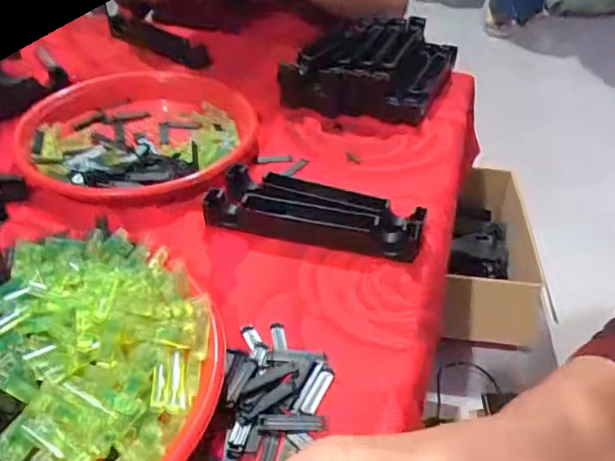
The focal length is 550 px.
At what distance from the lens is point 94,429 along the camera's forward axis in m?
0.33

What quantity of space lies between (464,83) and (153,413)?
23.83 inches

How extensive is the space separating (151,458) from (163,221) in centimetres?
24.3

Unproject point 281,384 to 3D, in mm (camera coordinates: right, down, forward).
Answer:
(-18, 107, 382)

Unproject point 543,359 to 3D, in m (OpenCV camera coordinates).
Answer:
(0.452, 0.249, 1.050)

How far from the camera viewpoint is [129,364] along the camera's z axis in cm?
36.1

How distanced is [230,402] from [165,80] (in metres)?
0.44

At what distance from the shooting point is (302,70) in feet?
2.10

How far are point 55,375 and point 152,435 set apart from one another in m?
0.08

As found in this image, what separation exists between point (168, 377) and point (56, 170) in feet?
0.93

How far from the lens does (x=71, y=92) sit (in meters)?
0.67

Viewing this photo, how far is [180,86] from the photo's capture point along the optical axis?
67.3 cm

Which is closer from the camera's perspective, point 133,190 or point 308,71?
point 133,190

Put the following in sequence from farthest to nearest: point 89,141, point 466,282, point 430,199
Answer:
point 466,282 → point 430,199 → point 89,141

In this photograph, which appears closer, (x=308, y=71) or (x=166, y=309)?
(x=166, y=309)

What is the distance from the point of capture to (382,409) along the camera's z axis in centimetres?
38.1

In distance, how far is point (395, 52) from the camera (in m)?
0.81

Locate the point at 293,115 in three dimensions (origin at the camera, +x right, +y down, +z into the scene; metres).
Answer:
(-0.016, -0.136, 0.651)

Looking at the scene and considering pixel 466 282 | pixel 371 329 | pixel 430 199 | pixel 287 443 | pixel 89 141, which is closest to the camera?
pixel 287 443

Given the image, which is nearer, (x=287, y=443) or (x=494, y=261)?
(x=287, y=443)

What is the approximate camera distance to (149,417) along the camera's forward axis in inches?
13.37

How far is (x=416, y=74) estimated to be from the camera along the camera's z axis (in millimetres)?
710

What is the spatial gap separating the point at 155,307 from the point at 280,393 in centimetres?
10.7
